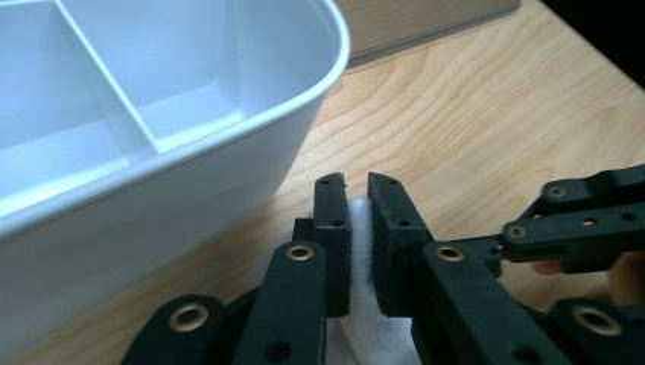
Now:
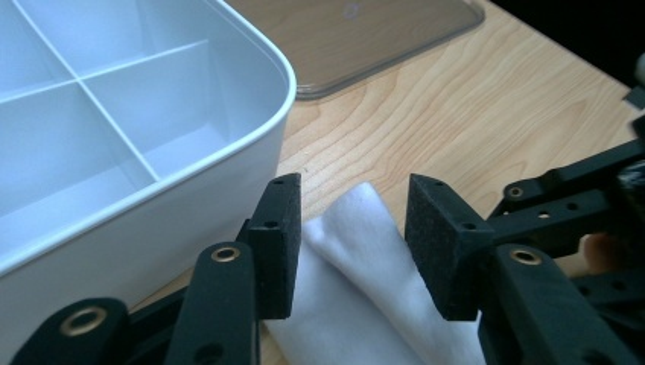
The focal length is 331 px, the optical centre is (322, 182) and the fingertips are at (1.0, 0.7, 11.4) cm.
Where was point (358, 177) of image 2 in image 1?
[380, 164]
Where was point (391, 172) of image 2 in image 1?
[416, 163]
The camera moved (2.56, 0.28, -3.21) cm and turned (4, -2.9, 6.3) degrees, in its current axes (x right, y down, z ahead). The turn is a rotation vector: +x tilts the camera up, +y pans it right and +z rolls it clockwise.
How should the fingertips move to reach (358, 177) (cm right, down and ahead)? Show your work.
Same point in image 1: (380, 164)
Lens distortion: small
Without the rotation = (380, 164) rotated by (-4, 2.9, -6.3) degrees = (396, 180)
Shift in x = 396 - 358 = 38 px
Pixels from centre = 396 - 322 = 74 px
Depth = (focal length * move right - pixels from centre * move ahead) / shift = (331 * 2.56 - 74 * (-3.21)) / 38 = (847.36 - (-237.54)) / 38 = 1084.9 / 38 = 28.6 cm
Right of the camera = (x - centre x) * depth / focal length = (358 - 322) * 28.6 / 331 = 3.1 cm
Down from the camera = (y - centre y) * depth / focal length = (177 - 182) * 28.6 / 331 = -0.4 cm
Offset = (right, down, depth) - fingertips = (3.1, -0.4, 28.6) - (1.0, 0.7, 11.4) = (2.1, -1.1, 17.2) cm
Is that point where the fingertips would close? no
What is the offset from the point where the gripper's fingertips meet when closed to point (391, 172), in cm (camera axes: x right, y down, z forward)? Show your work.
Same point in image 1: (416, 163)
Lens distortion: small
Without the rotation = (416, 163) rotated by (-4, 2.9, -6.3) degrees = (433, 175)
Shift in x = 433 - 391 = 42 px
Pixels from centre = 433 - 322 = 111 px
Depth = (focal length * move right - pixels from centre * move ahead) / shift = (331 * 2.56 - 111 * (-3.21)) / 42 = (847.36 - (-356.31)) / 42 = 1203.67 / 42 = 28.7 cm
Right of the camera = (x - centre x) * depth / focal length = (391 - 322) * 28.7 / 331 = 6.0 cm
Down from the camera = (y - centre y) * depth / focal length = (172 - 182) * 28.7 / 331 = -0.9 cm
Offset = (right, down, depth) - fingertips = (6.0, -0.9, 28.7) - (1.0, 0.7, 11.4) = (5.0, -1.6, 17.3) cm
Is that point where the fingertips would close? no
